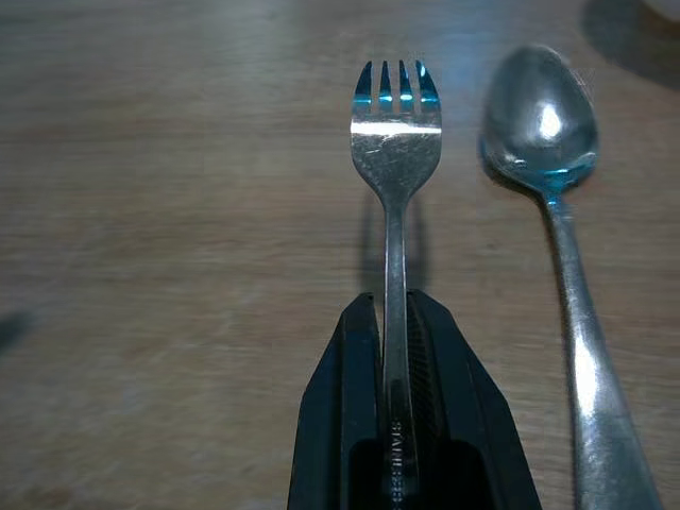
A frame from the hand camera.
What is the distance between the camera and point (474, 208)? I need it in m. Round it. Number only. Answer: 0.15
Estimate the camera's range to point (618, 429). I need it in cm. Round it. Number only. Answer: 10
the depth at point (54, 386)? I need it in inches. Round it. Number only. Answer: 5
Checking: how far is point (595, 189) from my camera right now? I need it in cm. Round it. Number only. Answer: 15
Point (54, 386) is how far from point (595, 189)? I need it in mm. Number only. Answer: 186
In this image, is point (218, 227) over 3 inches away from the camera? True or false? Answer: True.
